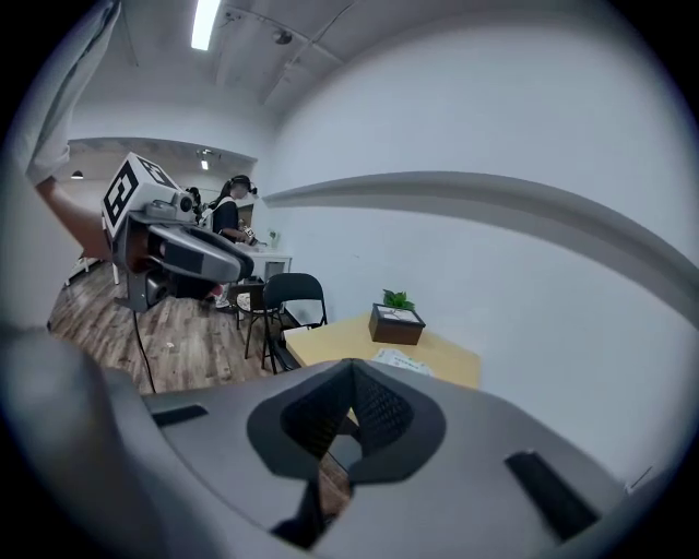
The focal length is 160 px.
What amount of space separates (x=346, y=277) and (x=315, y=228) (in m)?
0.657

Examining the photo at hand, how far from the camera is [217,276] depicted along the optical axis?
0.125 meters

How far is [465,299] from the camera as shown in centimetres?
69.2

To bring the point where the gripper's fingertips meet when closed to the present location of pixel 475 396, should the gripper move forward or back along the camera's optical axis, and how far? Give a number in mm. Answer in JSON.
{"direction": "back", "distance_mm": 58}

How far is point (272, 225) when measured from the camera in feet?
7.953

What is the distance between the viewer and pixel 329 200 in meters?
1.394

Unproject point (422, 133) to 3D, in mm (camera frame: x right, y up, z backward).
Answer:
(354, 740, -640)

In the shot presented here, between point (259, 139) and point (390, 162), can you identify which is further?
point (259, 139)

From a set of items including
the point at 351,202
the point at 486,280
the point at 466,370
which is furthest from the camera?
the point at 351,202

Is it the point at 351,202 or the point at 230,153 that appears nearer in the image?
the point at 351,202

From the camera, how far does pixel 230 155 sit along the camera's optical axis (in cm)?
215.4

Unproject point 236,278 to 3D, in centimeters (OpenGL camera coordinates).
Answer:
(-10.8, 0.0, -13.6)

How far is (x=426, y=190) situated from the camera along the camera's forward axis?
0.800 meters

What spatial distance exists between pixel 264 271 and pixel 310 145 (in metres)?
1.915

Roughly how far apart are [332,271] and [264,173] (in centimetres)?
260.4

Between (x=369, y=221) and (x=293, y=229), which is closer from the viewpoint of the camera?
(x=369, y=221)

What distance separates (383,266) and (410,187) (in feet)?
1.666

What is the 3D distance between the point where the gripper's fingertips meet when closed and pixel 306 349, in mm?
492

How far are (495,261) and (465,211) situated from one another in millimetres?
274

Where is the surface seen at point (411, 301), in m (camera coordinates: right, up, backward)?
(0.332, -0.128, -0.897)

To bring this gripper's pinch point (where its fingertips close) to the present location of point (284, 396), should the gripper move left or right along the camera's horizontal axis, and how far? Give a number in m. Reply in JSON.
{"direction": "left", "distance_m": 0.020}

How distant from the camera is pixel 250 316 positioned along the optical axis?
1.222 meters

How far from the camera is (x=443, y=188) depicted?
73.3 centimetres

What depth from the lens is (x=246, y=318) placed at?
1.736 metres

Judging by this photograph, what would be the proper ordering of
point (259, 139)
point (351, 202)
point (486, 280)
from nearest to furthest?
point (486, 280) → point (351, 202) → point (259, 139)

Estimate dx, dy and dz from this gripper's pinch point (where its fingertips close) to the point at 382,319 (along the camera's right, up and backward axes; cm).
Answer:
(12.6, -10.3, -52.1)

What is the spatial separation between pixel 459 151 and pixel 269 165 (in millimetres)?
2990
